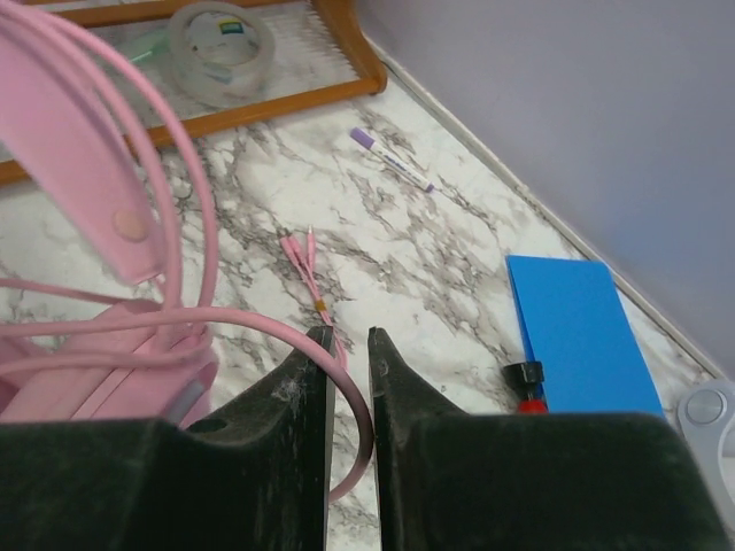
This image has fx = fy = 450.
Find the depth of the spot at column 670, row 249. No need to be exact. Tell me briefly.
Estimated at 55 cm.
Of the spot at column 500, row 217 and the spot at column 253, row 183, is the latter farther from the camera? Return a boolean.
False
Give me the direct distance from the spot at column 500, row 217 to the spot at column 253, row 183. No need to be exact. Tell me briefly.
Roughly 31 cm.
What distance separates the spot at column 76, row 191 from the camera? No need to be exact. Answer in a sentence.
The spot at column 76, row 191 sits about 14 cm away.
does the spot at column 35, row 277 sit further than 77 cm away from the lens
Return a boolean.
False
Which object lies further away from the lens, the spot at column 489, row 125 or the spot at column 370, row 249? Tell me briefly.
The spot at column 489, row 125.
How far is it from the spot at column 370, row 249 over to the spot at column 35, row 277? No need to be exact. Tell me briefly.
32 cm or so.
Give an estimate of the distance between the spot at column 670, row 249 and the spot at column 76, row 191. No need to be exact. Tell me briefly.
Roughly 62 cm.
